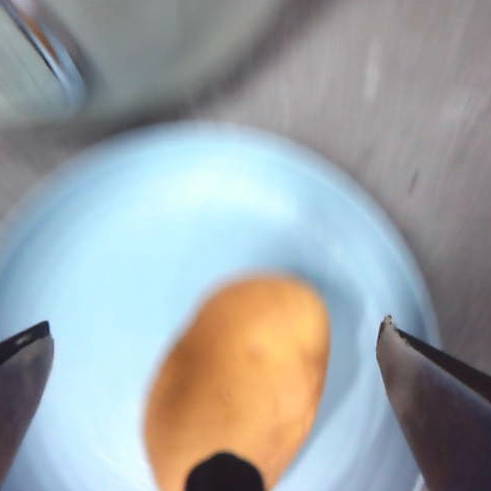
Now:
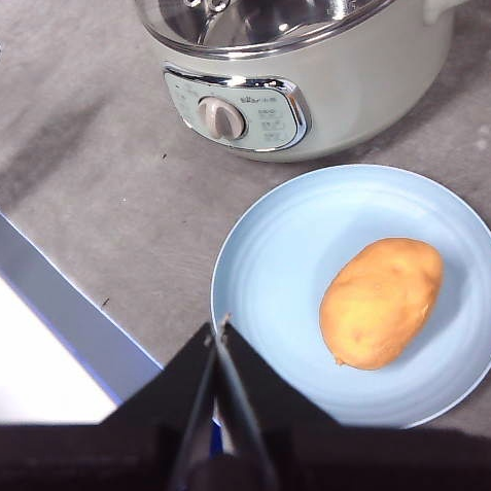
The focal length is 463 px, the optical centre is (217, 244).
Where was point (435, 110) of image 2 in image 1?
[301, 24]
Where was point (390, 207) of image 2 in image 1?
[245, 198]
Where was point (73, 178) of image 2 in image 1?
out of view
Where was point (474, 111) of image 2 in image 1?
[357, 23]
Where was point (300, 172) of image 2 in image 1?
[102, 142]
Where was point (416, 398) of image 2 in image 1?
out of view
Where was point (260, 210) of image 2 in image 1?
[34, 224]
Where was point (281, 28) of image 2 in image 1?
out of view
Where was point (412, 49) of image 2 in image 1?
out of view
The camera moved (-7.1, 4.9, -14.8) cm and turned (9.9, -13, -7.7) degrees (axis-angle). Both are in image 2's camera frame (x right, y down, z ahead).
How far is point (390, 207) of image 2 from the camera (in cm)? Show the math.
Match in image 1: (245, 198)
Lens distortion: small
With the camera's turn undone = (245, 198) rotated by (-9.9, 13, 7.7) degrees = (354, 290)
Disparity in y = 290 - 207 = 83 px
Pixels from centre = 290 - 244 = 46 px
Depth = (focal length × move down - pixels from centre × move ahead) / disparity = (463 × 4.9 - 46 × (-14.8)) / 83 = (2268.7 - (-680.8)) / 83 = 2949.5 / 83 = 35.5 cm
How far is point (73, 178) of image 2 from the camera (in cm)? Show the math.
Match in image 1: out of view, so can't triangulate
Depth by eye ≈ 49.5 cm
